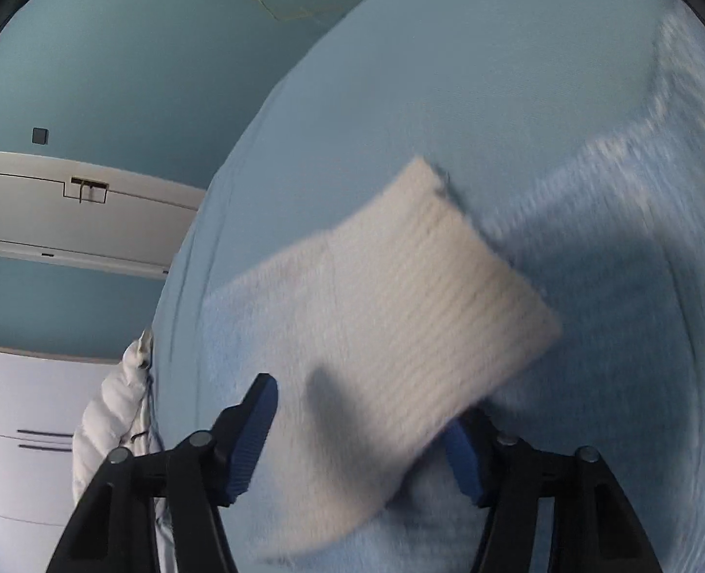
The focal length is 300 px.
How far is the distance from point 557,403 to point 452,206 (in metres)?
0.088

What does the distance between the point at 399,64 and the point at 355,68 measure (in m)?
0.050

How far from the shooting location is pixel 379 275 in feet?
0.460

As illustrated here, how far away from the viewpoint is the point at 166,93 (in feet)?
2.880

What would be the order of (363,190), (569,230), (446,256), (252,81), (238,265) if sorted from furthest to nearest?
(252,81) → (238,265) → (363,190) → (446,256) → (569,230)

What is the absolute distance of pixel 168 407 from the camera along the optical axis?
0.456 meters

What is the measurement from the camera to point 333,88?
0.703ft

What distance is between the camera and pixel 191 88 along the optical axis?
0.907 meters

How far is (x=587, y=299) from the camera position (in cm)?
7.3

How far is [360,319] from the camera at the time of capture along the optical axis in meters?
0.145

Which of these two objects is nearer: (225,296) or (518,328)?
(518,328)

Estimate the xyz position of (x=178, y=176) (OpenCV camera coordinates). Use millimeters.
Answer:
(-899, -582, 1296)

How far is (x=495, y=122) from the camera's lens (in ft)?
0.364

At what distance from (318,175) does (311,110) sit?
8.3 centimetres

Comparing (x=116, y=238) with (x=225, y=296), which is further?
(x=116, y=238)

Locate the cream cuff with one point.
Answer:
(425, 289)

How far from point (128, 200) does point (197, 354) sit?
5.005 ft

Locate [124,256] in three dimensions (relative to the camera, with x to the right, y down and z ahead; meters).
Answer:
(-1.584, -0.232, 1.640)
